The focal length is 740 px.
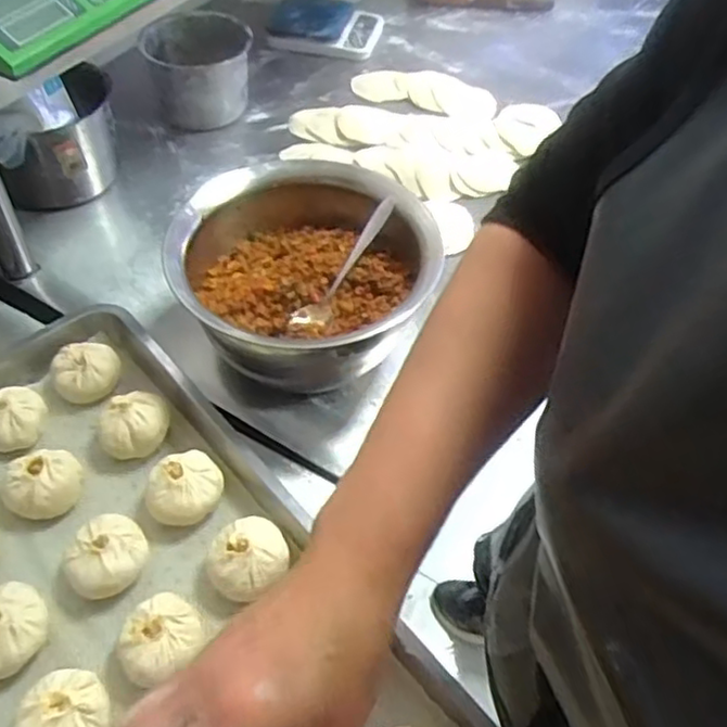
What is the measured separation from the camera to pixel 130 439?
67.6 cm

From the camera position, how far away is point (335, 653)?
12.44 inches

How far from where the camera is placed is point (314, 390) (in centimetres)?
73.7

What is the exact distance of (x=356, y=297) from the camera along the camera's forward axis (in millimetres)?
736

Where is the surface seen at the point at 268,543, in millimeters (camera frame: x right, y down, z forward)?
(-78, 144, 604)

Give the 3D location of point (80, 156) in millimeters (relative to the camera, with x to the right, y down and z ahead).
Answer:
(-348, -254, 872)

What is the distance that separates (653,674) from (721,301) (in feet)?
0.388

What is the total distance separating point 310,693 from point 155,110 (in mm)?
897

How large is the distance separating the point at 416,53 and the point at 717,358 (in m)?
1.123

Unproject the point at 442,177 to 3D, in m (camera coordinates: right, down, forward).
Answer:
(0.103, -0.247, 0.974)

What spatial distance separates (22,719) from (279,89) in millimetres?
936

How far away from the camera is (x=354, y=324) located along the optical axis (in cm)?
72.0

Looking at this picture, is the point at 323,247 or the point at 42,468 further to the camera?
the point at 323,247

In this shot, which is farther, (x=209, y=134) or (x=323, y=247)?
(x=209, y=134)

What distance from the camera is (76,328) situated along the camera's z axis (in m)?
0.760

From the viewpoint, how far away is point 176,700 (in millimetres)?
316

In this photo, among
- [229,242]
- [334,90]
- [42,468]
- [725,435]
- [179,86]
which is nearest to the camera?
[725,435]

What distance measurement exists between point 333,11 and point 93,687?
3.620 ft

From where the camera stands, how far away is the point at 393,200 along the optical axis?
0.751 m

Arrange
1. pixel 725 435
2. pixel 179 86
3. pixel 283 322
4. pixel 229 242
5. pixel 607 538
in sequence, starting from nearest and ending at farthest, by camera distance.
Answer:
1. pixel 725 435
2. pixel 607 538
3. pixel 283 322
4. pixel 229 242
5. pixel 179 86

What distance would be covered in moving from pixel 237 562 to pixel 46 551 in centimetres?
18.8

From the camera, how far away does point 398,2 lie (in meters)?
1.314
